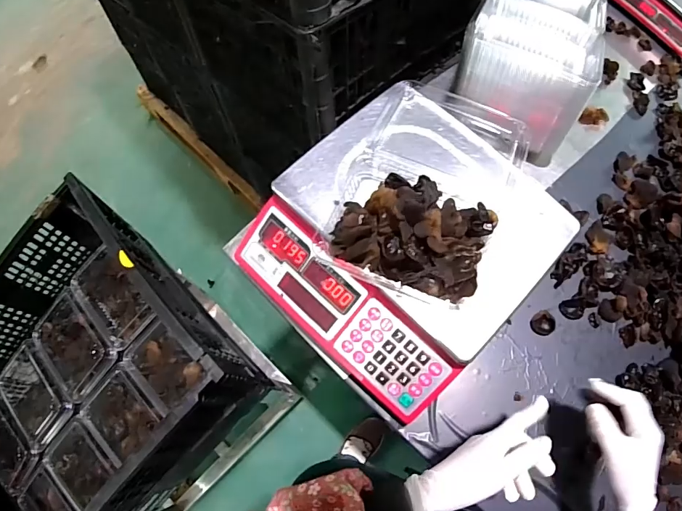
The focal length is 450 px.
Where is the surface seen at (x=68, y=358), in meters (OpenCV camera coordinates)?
(-0.489, 0.162, 0.665)

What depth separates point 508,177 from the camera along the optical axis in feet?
1.56

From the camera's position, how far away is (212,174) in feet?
4.78

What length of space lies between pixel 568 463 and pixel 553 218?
316 millimetres

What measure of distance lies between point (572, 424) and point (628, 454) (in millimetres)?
164

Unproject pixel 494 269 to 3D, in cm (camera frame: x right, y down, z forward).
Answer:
(16.0, 1.3, 44.5)

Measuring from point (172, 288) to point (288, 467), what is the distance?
29.92 inches

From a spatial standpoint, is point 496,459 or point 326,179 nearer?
point 496,459

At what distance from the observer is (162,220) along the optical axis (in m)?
1.45

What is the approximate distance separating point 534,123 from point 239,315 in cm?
108.6

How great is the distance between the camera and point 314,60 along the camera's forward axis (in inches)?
18.42

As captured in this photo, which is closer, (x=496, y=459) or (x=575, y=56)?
(x=496, y=459)

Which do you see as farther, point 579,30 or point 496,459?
point 579,30

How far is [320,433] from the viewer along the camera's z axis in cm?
121.0

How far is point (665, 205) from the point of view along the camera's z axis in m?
0.52

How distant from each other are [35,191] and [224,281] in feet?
3.05

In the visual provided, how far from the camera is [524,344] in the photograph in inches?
20.63

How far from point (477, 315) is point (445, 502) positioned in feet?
0.64

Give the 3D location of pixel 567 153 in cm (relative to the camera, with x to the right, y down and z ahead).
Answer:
(34.3, -16.7, 61.0)

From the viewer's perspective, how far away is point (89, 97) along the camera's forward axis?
1649 millimetres

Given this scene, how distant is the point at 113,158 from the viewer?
4.944ft
